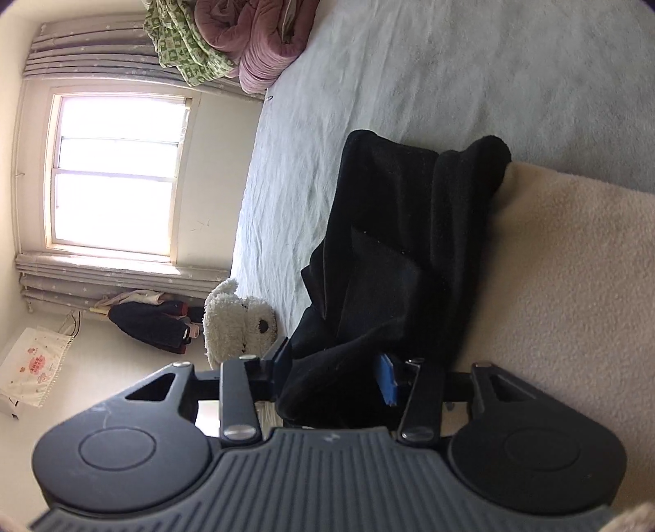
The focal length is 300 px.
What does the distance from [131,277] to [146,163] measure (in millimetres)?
939

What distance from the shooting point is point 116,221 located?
2134mm

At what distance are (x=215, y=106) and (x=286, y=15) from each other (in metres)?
1.680

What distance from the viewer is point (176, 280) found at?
2.262m

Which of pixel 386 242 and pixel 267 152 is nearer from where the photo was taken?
pixel 386 242

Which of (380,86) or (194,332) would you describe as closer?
(380,86)

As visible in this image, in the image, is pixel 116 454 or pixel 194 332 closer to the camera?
pixel 116 454

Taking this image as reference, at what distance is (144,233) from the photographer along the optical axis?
7.438ft

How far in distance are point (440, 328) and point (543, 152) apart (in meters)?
0.080

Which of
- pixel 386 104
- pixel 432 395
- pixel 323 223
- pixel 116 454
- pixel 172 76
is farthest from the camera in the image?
pixel 172 76

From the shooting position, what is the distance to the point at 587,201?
0.066 meters

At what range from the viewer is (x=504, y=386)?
75mm

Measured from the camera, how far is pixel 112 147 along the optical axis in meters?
1.874

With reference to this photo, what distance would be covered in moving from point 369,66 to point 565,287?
25.9 cm

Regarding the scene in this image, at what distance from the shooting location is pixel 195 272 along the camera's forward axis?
234.4 cm

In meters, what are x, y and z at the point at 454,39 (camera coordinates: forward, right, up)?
(0.132, 0.075, 0.140)

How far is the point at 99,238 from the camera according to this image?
2.141m

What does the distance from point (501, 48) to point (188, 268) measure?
2587 mm

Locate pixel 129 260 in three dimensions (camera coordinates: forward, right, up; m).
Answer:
(2.179, -1.682, 0.099)

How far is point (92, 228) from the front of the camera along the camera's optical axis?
2080 millimetres

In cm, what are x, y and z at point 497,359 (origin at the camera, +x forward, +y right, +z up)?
(9.9, 6.3, -3.3)

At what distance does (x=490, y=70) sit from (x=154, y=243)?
2735 mm

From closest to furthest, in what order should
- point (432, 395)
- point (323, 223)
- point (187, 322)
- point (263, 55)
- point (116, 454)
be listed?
point (116, 454) → point (432, 395) → point (323, 223) → point (263, 55) → point (187, 322)
